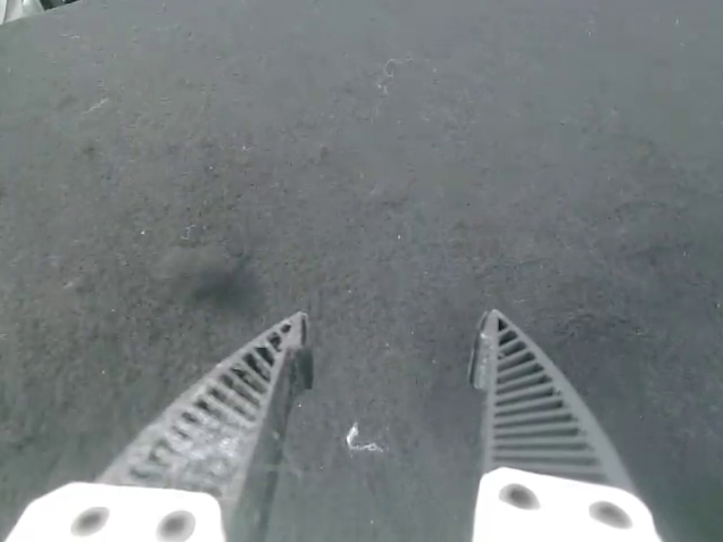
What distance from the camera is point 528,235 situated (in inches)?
8.67

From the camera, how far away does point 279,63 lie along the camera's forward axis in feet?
0.95

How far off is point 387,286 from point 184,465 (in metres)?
0.14

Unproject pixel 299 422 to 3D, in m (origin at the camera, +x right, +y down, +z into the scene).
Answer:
(-0.023, 0.057, 0.195)

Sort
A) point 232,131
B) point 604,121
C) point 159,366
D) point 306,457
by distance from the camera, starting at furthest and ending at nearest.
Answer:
point 232,131 > point 604,121 > point 159,366 > point 306,457

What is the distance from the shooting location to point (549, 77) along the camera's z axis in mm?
260

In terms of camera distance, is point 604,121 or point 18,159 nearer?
point 604,121

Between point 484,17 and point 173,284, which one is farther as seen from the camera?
point 484,17

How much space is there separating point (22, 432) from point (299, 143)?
0.573 ft

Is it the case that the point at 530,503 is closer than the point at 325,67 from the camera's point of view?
Yes

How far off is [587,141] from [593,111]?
0.062 feet

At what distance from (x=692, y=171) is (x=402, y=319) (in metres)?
0.14

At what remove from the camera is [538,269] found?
0.698 feet

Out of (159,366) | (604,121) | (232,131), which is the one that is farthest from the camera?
(232,131)

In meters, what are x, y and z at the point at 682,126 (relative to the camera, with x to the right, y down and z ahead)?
(0.146, -0.066, 0.236)

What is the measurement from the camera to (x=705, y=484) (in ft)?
0.56

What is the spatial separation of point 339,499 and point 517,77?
0.703 feet

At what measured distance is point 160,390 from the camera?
208mm

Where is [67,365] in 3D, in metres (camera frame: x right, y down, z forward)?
(-0.124, 0.040, 0.219)

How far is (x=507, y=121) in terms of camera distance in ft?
0.82

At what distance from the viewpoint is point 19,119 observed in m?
0.29

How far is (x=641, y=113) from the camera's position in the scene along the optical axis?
243 mm
